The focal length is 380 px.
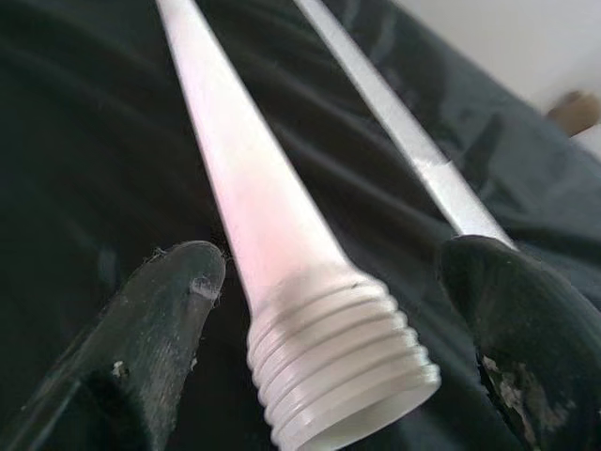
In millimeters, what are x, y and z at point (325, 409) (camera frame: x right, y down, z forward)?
(6, 47, 94)

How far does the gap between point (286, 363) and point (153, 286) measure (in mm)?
52

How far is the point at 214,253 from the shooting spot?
0.328 ft

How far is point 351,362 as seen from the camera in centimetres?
10.0

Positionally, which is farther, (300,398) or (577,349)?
(300,398)

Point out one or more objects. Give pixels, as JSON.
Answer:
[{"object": "loose leg", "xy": [253, 178]}]

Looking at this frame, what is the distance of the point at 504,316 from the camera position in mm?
72

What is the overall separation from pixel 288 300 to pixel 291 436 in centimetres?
3.8

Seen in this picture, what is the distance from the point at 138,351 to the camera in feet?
0.199

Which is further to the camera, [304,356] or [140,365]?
[304,356]

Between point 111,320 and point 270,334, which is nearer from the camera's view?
point 111,320

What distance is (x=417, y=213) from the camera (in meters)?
0.254

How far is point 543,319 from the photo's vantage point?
0.066m

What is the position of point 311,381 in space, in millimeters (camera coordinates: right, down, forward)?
(2, 42, 100)

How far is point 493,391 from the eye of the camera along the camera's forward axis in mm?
74

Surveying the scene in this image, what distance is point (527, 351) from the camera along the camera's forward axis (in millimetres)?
67
